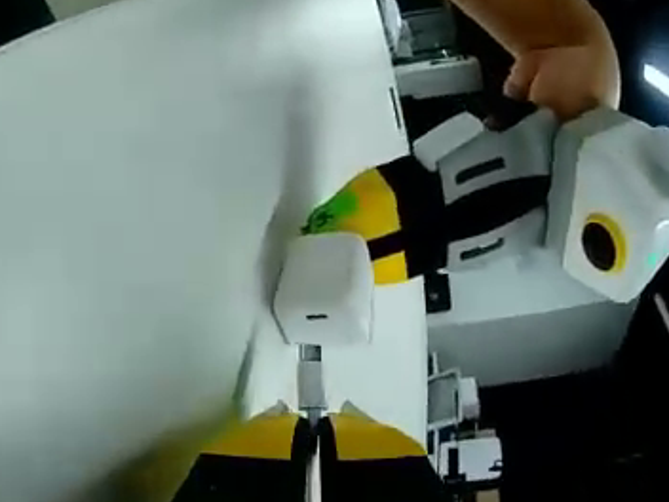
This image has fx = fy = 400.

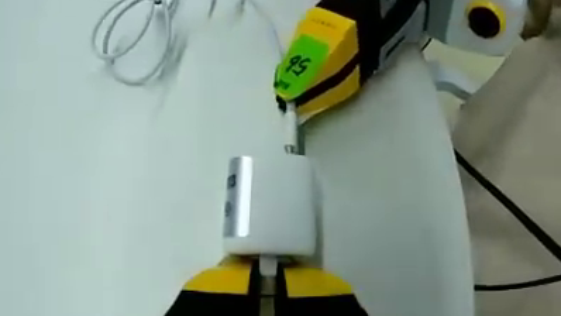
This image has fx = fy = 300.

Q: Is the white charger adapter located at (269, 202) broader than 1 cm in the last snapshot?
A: Yes
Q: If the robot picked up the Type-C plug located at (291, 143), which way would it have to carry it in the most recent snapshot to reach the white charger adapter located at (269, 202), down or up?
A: down
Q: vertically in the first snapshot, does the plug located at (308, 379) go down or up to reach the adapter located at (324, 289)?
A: up
